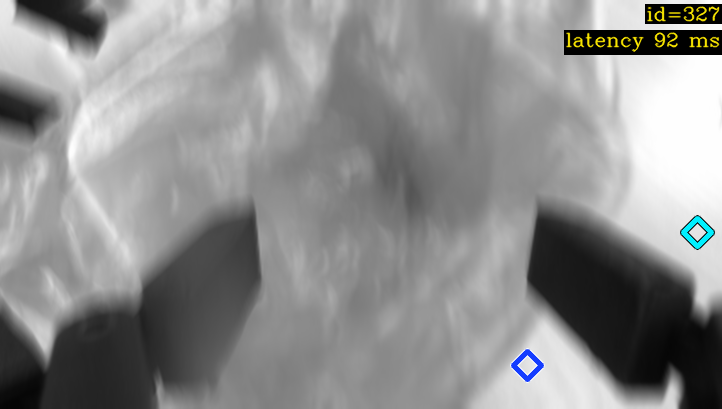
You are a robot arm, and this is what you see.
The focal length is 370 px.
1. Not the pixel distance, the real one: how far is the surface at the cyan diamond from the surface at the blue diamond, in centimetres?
approximately 16.5 cm
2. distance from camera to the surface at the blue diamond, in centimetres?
approximately 24.5 cm
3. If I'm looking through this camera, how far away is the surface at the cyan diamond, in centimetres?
approximately 27.1 cm
